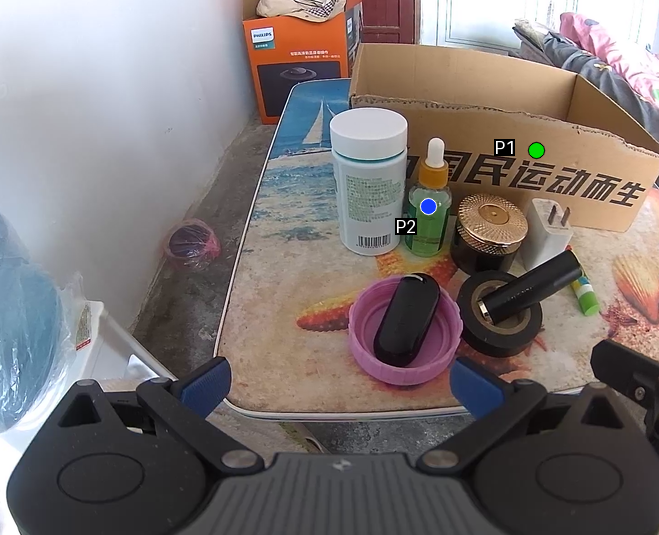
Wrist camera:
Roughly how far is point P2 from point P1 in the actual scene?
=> about 11 centimetres
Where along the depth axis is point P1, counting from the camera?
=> about 23 centimetres
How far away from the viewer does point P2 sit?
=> about 23 centimetres
